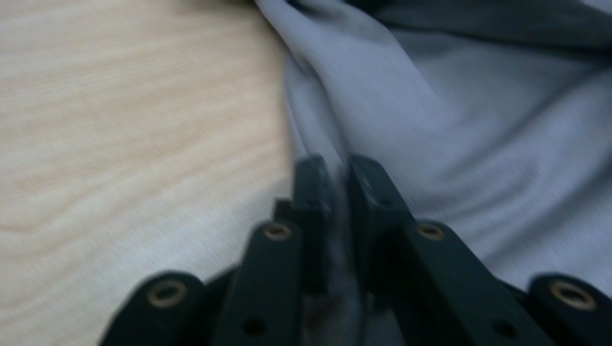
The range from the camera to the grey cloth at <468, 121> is 13 cm.
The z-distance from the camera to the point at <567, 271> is 9 cm.
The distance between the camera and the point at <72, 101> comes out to 14 cm.
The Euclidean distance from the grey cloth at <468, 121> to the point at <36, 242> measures 17 cm.
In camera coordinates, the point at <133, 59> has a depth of 16 cm.
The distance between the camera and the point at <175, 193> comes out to 12 cm.
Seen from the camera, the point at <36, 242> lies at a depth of 11 cm.
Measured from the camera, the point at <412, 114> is 13 cm away.
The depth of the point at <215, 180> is 12 cm.
